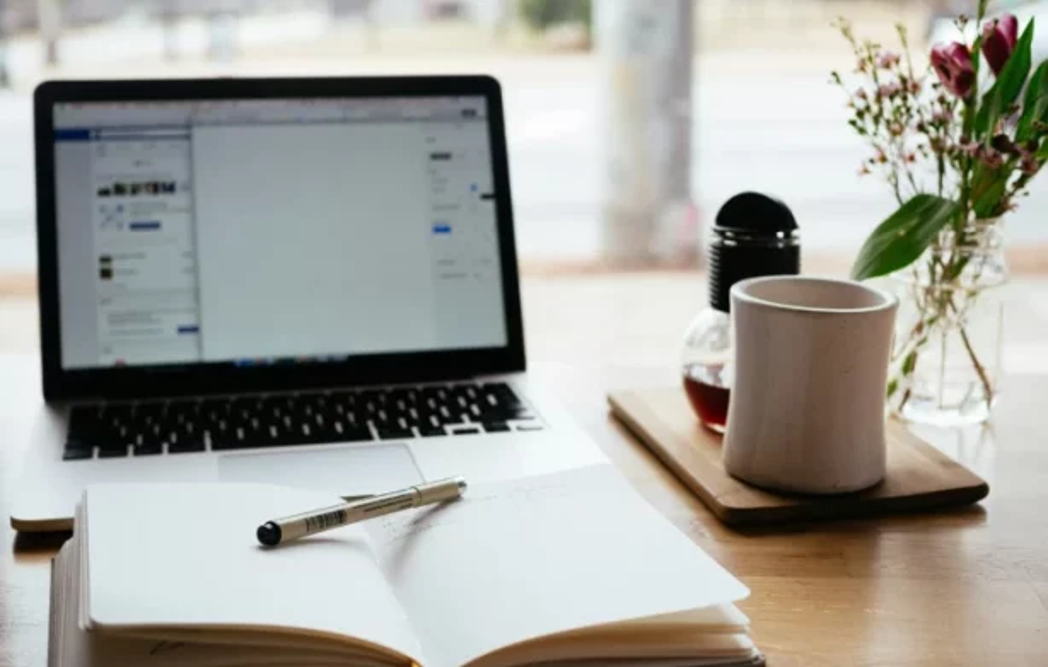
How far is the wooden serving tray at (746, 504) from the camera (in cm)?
92.2
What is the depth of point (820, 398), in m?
0.876
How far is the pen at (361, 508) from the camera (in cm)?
75.8
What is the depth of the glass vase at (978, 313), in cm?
106.5
